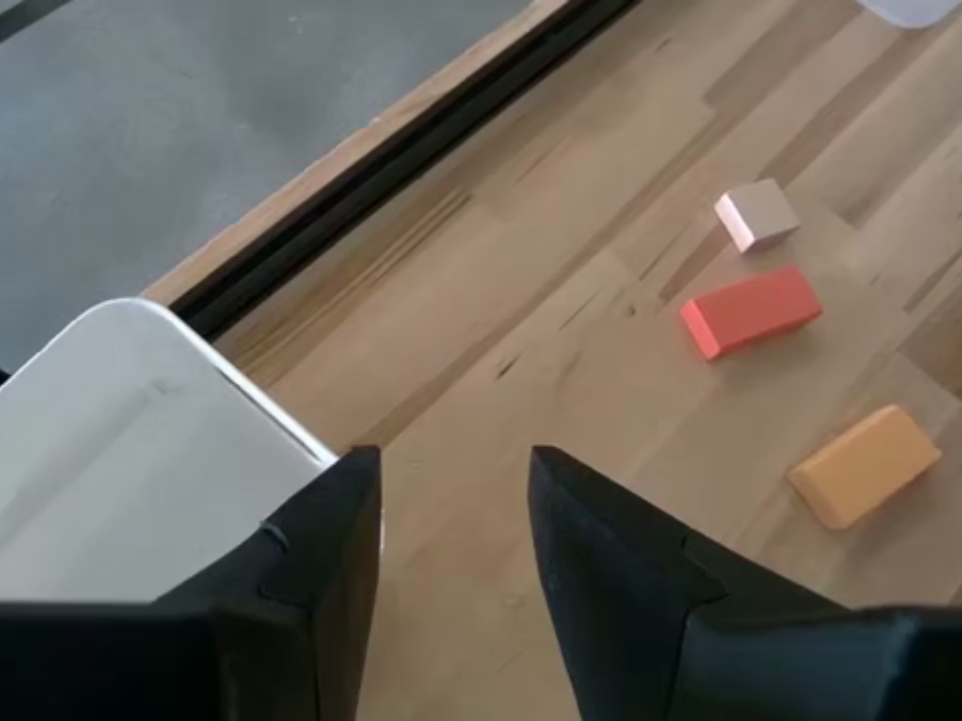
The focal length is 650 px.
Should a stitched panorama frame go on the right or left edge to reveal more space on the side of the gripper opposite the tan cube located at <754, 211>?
left
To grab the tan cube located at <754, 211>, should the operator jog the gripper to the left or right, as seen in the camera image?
right
